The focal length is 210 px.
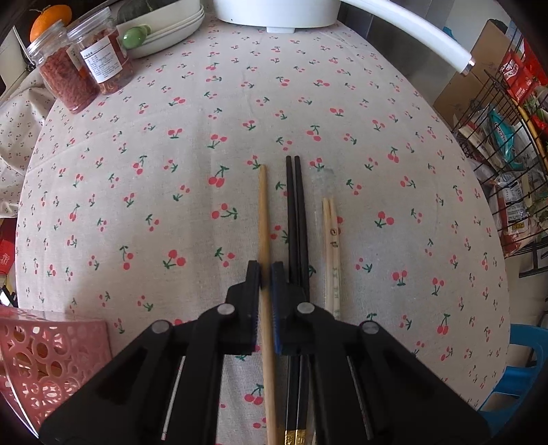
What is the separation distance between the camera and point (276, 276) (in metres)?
0.10

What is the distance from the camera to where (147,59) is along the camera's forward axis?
0.21 m

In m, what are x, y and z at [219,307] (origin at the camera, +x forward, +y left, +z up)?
(0.078, 0.018, -0.037)

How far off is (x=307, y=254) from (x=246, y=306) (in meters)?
0.06

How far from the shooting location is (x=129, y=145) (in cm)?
15.7

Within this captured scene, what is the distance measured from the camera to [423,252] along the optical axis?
0.13 metres

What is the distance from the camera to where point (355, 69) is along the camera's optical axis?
0.20 m

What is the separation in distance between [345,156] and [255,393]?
0.599 feet

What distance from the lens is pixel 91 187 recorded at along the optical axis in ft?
0.47

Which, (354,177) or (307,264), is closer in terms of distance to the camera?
(307,264)

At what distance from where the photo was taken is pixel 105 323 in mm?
108

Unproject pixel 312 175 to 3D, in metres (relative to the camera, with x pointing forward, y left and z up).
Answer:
(0.147, -0.034, 0.029)

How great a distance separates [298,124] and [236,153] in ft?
0.19

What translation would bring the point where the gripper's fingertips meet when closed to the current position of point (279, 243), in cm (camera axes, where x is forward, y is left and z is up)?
(0.1, -0.9, 1.7)

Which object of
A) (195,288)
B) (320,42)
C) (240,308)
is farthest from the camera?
(320,42)

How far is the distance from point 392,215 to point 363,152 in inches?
2.24

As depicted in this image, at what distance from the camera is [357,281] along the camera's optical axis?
122mm

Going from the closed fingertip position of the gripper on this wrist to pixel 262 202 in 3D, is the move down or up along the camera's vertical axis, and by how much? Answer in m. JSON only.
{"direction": "up", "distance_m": 0.043}

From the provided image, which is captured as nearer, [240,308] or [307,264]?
[240,308]

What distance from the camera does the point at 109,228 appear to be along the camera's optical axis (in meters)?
0.13

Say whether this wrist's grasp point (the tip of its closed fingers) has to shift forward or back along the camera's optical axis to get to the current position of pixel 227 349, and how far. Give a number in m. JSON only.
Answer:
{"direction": "back", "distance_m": 0.065}

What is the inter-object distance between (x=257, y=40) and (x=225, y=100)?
0.470 ft

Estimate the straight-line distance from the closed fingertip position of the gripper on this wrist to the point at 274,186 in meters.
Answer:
0.06

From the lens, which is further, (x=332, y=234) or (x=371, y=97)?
(x=371, y=97)

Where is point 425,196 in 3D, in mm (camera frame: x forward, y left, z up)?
(142, -138, 16)

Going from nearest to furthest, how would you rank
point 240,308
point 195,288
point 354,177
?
1. point 240,308
2. point 195,288
3. point 354,177

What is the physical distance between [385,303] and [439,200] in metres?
0.11
